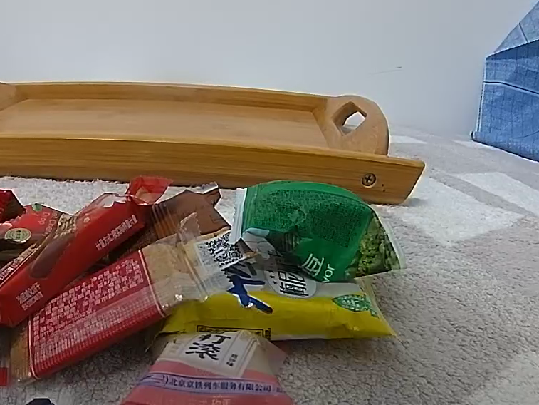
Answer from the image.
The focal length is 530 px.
(1) Now determine: the wooden tray seen at (164, 145) or the green packet seen at (323, 229), which is farther from the camera?
Solution: Checking the wooden tray seen at (164, 145) against the green packet seen at (323, 229), the farther from the camera turns out to be the wooden tray.
(2) 0.02m wide hole, the green packet seen at (323, 229) pass or not
Return a boolean.
Solution: false
(3) Measure longest side of the green packet seen at (323, 229).
Solution: A ruler laid along the green packet seen at (323, 229) would read about 0.057m.
